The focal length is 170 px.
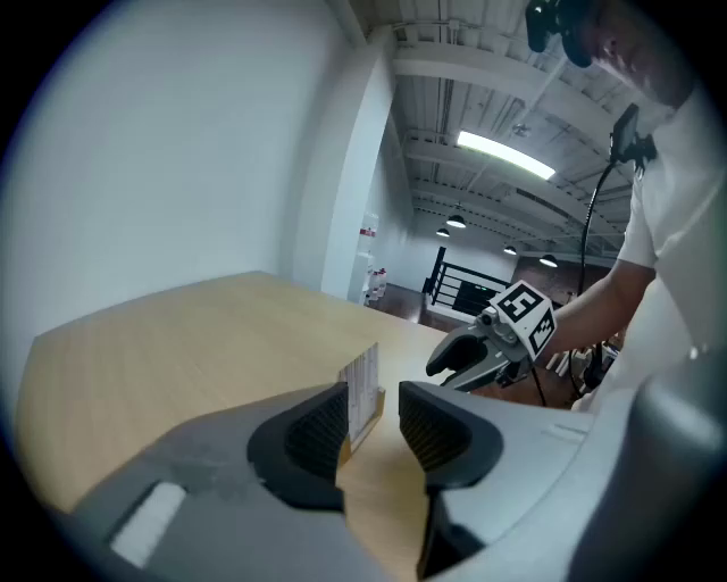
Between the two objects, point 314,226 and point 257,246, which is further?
point 314,226

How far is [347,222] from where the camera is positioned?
115.6 centimetres

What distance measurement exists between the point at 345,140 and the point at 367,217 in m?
0.804

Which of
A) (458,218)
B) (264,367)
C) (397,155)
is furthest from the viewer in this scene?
(458,218)

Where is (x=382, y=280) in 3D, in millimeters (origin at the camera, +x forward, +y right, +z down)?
(2883, 270, -233)

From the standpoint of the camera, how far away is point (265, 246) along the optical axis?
84.5cm

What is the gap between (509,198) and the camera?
231.7cm

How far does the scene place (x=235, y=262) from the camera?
0.698m

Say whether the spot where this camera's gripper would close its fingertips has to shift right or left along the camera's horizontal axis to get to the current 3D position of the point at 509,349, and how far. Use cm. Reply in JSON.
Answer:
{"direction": "right", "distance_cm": 18.8}

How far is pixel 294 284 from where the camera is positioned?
29.27 inches

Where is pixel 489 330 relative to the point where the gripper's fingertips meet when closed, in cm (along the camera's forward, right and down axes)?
(11.5, 17.8, 0.2)

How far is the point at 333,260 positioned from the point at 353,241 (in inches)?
12.52

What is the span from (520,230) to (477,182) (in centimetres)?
212.5

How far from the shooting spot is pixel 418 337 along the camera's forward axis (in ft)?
1.779

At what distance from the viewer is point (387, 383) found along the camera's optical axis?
1.051 ft

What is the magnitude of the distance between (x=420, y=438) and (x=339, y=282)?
1310 mm

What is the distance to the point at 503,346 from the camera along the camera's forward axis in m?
0.197

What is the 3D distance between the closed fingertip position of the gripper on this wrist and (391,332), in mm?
436

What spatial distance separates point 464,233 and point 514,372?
15.321 ft

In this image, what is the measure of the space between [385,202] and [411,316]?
1857 millimetres

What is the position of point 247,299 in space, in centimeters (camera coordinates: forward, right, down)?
(50.0, -39.3, 1.8)

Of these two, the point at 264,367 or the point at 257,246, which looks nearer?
the point at 264,367

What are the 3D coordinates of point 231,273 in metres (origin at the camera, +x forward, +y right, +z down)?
(0.689, -0.641, -0.098)

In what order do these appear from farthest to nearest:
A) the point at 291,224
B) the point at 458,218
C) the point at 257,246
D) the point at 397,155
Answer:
the point at 458,218, the point at 397,155, the point at 291,224, the point at 257,246

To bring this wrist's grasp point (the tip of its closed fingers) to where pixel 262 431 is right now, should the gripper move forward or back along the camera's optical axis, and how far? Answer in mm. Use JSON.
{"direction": "back", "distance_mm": 64}

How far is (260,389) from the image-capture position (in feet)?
0.769

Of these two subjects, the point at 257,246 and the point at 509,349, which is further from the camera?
the point at 257,246
